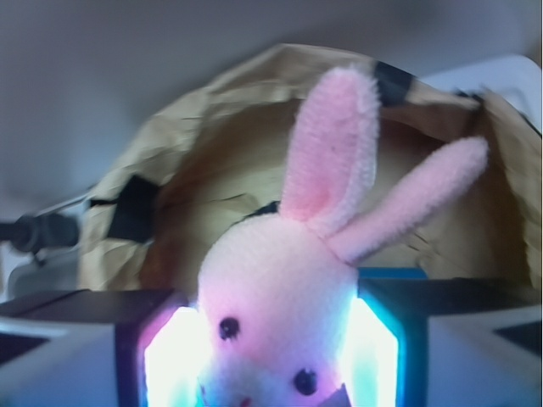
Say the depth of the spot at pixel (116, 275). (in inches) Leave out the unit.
5.4
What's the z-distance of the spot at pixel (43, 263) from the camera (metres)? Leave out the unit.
0.287
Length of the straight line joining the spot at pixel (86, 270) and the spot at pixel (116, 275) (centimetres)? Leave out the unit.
1.4
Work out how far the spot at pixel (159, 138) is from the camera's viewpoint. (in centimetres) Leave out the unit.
14.9
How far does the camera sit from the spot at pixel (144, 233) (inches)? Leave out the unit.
5.9
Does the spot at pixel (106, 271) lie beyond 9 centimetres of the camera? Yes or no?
yes
